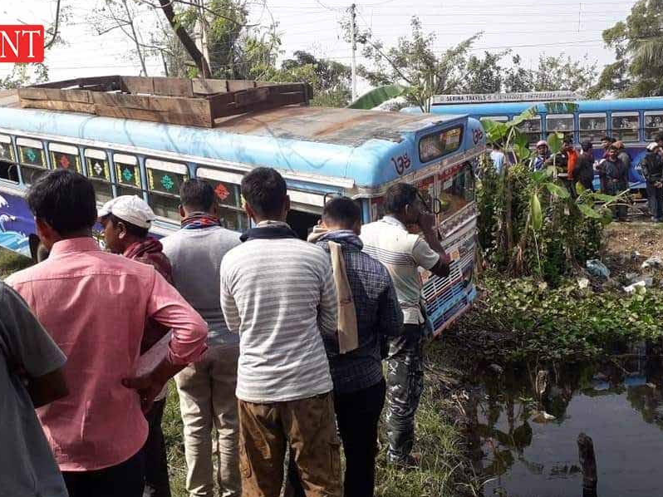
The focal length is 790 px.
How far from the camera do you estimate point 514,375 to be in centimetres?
773

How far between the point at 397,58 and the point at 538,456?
28555 millimetres

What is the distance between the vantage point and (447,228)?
7.36m

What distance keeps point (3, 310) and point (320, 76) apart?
37.8 m

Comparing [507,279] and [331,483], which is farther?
[507,279]

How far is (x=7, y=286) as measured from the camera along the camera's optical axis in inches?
82.8

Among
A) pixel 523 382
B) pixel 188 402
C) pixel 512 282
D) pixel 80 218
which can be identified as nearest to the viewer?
pixel 80 218

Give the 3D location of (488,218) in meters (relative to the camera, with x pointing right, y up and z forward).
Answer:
(1.95, 0.38, 9.87)

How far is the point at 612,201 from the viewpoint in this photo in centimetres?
1006

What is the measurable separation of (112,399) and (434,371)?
4.90m

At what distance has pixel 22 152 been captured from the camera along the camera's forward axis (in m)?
10.1

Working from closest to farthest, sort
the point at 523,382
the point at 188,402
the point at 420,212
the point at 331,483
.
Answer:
the point at 331,483
the point at 188,402
the point at 420,212
the point at 523,382

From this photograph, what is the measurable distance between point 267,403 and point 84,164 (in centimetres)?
659

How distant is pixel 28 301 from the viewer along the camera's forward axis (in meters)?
2.65

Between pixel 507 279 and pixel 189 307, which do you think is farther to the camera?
pixel 507 279

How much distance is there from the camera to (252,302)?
3.28 metres

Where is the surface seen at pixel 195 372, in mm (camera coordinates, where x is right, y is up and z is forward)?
(-712, -651, 4127)

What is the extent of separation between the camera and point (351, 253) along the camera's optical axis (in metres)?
3.77

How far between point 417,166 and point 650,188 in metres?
8.73

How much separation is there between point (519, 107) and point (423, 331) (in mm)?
13525

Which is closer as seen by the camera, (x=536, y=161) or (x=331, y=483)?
(x=331, y=483)

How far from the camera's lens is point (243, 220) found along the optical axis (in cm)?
726

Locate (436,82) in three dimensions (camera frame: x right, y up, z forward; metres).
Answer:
(4.09, 6.46, 31.09)
